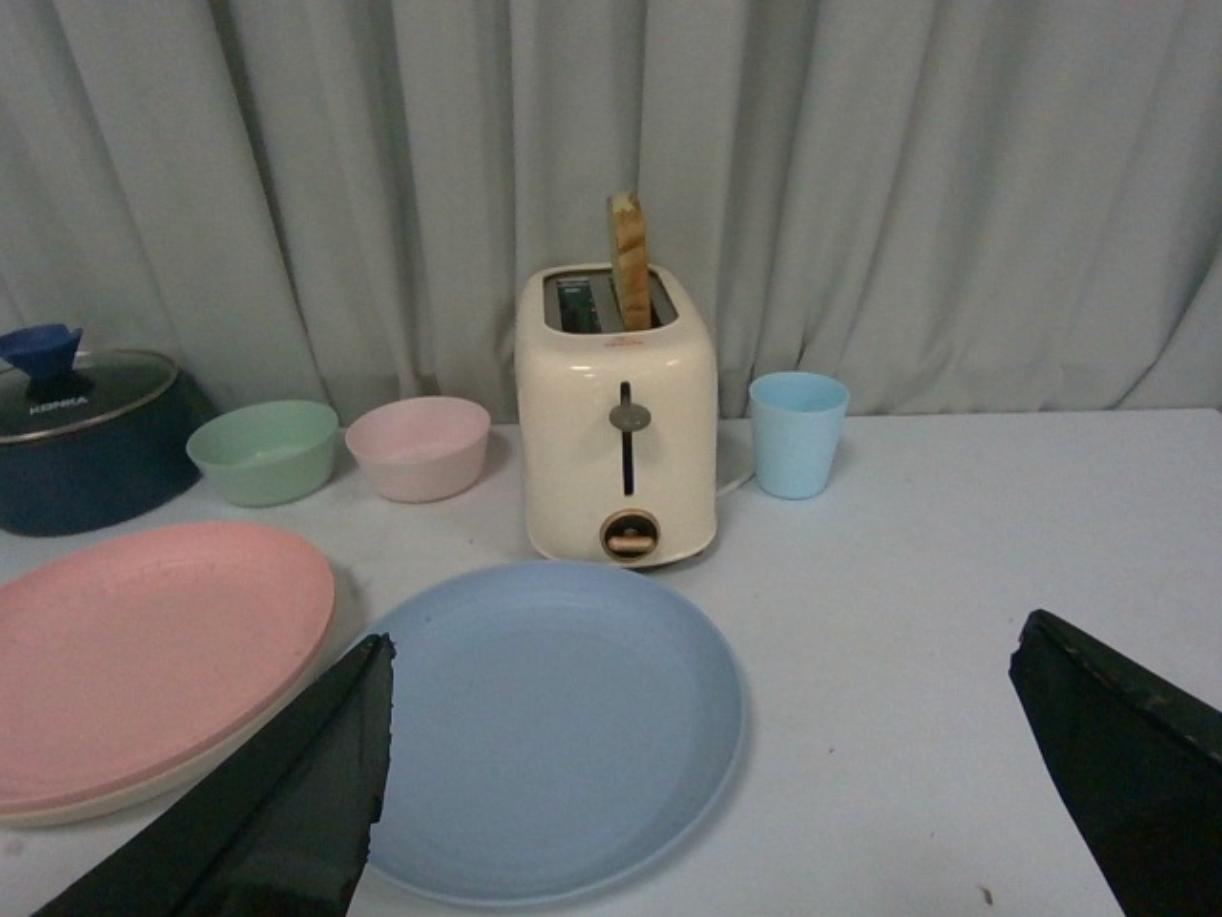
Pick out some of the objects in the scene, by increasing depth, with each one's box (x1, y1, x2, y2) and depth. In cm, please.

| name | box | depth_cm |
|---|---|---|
| blue plate | [370, 562, 745, 907] | 41.9 |
| cream toaster | [516, 264, 718, 567] | 45.8 |
| pink plate | [0, 522, 334, 823] | 46.9 |
| bread slice | [607, 191, 651, 331] | 50.3 |
| light blue cup | [748, 371, 850, 501] | 58.0 |
| dark blue pot | [0, 352, 214, 537] | 58.3 |
| pink bowl | [346, 397, 491, 502] | 69.2 |
| green bowl | [185, 399, 338, 506] | 69.3 |

